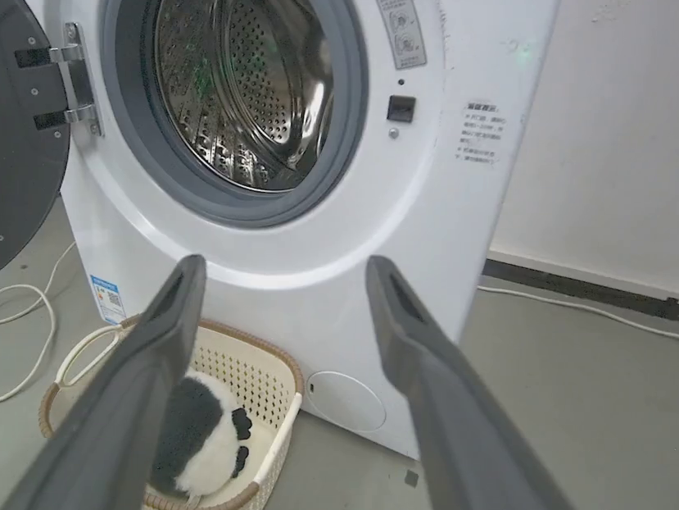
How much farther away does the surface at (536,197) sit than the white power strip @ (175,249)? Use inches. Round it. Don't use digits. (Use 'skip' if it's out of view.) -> skip
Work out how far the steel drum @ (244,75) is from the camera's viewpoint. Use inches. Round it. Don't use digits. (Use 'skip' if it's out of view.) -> Twenty-seven inches
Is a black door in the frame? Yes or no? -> Yes
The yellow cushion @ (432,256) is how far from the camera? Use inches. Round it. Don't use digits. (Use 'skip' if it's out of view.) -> skip
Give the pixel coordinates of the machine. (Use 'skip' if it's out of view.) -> (449,198)
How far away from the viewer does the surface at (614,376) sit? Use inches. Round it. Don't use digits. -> Thirty inches
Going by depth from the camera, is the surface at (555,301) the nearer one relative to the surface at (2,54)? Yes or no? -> No
